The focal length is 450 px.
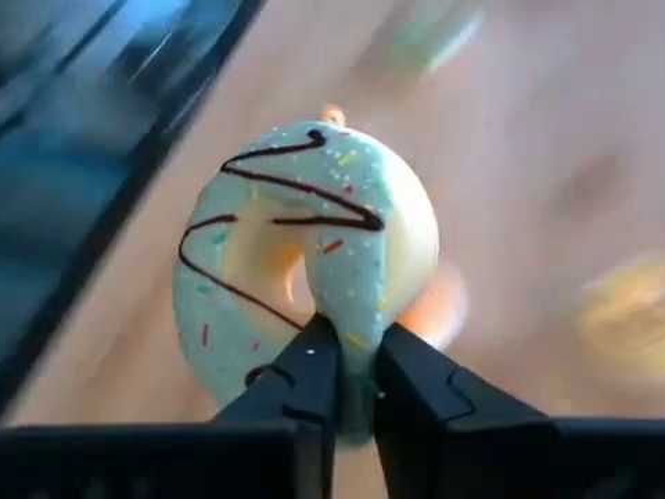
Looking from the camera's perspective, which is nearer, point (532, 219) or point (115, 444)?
point (115, 444)

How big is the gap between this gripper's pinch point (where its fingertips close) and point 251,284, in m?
0.03

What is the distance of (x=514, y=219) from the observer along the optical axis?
249mm

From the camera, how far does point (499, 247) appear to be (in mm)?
240

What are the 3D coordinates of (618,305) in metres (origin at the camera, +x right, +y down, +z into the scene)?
(0.134, 0.026, 0.215)

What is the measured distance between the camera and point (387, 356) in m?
0.08

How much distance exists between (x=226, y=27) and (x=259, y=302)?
1.200ft

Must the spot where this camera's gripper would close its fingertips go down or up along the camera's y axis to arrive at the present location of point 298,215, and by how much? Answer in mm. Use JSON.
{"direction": "up", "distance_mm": 27}

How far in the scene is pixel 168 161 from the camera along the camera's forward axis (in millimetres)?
307

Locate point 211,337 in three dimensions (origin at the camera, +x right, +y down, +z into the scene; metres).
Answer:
(-0.032, 0.023, 0.116)

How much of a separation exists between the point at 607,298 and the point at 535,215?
2.20 inches

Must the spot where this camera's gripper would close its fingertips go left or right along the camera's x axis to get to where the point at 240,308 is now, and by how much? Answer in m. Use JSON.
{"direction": "left", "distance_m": 0.029}

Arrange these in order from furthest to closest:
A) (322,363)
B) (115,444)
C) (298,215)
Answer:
(298,215) > (322,363) > (115,444)

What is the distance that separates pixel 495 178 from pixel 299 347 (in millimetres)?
219

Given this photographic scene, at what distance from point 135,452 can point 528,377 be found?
19.9 centimetres

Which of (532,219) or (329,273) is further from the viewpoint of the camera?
(532,219)

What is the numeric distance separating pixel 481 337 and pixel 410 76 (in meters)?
0.20

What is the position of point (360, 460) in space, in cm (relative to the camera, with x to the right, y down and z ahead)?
(1.2, 8.9, 18.8)

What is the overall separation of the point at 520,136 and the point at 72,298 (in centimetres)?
28.6

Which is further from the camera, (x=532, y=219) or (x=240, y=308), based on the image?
(x=532, y=219)

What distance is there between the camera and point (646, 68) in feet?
1.00

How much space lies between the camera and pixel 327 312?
0.09 meters

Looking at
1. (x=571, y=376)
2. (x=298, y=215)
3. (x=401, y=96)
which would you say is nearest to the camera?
(x=298, y=215)

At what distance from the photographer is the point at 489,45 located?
0.34m

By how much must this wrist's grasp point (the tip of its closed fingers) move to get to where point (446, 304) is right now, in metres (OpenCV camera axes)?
(0.050, 0.008, 0.115)

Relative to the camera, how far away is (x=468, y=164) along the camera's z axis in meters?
0.28

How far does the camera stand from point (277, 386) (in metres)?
0.07
